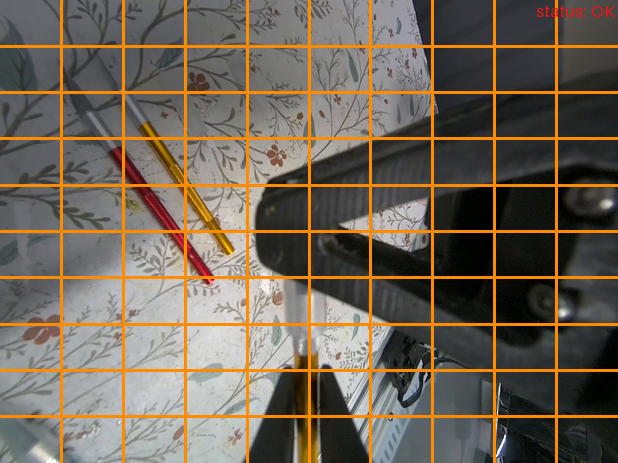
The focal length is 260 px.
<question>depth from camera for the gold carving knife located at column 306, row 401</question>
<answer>Around 8 centimetres</answer>
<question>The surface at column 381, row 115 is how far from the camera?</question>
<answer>Around 34 centimetres</answer>
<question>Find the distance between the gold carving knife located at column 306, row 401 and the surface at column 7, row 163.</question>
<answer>Around 17 centimetres</answer>
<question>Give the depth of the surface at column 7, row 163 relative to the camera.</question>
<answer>Around 12 centimetres</answer>
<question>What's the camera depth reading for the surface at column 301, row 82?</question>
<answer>Around 25 centimetres</answer>
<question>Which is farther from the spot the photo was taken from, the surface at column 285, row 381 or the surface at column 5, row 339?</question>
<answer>The surface at column 5, row 339</answer>
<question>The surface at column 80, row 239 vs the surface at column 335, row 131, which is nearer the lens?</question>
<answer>The surface at column 80, row 239</answer>
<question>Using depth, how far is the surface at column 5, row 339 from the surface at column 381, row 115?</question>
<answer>Around 38 centimetres</answer>
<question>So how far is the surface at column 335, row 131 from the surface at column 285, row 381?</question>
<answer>Around 25 centimetres</answer>
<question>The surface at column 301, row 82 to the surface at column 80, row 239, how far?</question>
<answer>Around 21 centimetres</answer>
